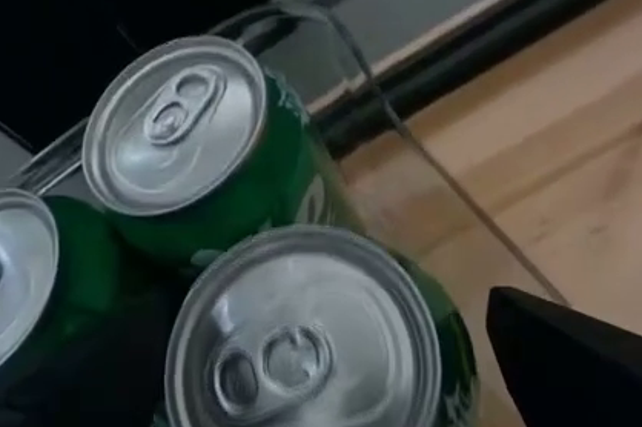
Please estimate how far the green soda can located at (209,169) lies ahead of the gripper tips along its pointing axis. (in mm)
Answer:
18
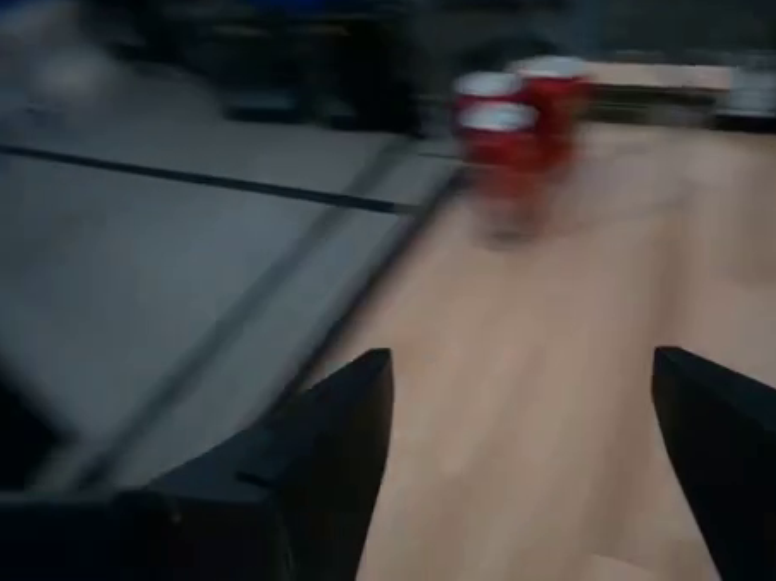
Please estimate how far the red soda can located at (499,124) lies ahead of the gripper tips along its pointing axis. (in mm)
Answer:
428
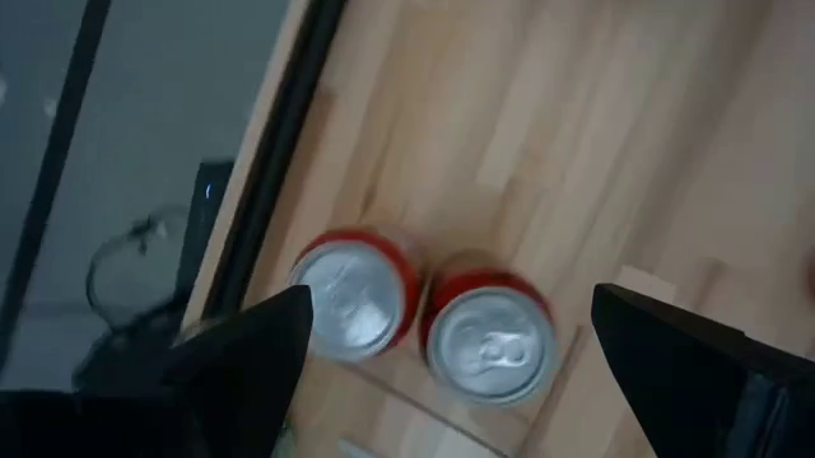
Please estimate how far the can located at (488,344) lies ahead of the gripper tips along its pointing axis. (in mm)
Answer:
56
